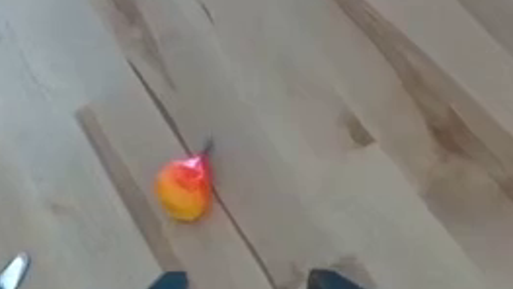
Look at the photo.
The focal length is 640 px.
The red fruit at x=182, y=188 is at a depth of 32 centimeters.
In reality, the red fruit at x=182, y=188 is 3 centimeters wide.
